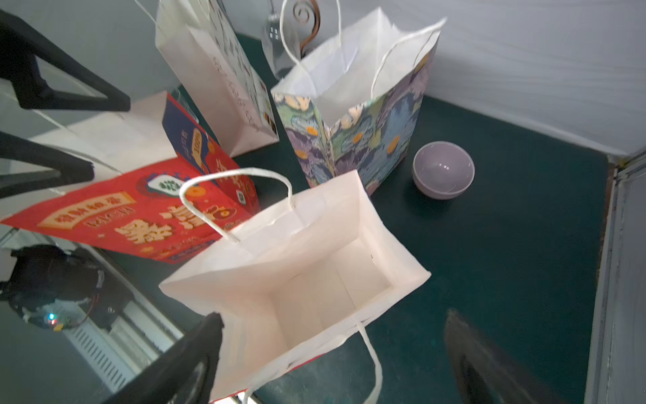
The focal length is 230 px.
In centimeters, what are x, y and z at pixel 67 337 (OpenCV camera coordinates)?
(-52.7, 26.1, 45.4)

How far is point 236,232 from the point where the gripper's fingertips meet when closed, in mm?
150

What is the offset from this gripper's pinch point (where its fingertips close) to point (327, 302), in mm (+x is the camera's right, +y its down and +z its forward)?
(-6, 133, 327)

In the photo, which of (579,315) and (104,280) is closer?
(579,315)

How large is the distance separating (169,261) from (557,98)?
0.873 metres

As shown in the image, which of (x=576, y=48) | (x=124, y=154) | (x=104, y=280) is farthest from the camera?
(x=104, y=280)

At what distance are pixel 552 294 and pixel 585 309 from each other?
0.048 m

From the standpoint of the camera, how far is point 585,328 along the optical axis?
1.221ft

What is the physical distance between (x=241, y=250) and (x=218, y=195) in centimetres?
14.6

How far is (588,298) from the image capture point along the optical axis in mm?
388

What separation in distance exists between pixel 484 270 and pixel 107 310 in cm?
74.3

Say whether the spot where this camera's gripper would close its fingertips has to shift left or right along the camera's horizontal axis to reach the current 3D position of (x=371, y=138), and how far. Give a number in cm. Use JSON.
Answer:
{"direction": "right", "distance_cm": 5.9}

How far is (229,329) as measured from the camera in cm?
25.8

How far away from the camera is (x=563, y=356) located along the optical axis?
36.1cm

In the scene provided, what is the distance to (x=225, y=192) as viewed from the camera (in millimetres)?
355

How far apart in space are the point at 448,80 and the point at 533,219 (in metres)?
0.357

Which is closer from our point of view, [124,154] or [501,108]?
[124,154]

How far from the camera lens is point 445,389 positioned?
0.359m

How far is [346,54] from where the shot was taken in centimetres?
34.7

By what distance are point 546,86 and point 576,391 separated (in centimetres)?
51.4

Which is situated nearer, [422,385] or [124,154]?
[124,154]

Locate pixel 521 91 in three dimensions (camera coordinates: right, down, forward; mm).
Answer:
(426, -219, 507)

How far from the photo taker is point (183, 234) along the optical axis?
0.407 m

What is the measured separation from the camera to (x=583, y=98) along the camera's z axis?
454mm

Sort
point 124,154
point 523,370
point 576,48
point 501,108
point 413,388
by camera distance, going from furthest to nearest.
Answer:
point 501,108 > point 576,48 > point 413,388 > point 124,154 > point 523,370

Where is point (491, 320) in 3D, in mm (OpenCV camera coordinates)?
(276, 198, 390)

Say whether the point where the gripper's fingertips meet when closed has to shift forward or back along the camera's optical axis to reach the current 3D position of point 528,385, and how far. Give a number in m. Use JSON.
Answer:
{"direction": "back", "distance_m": 0.033}
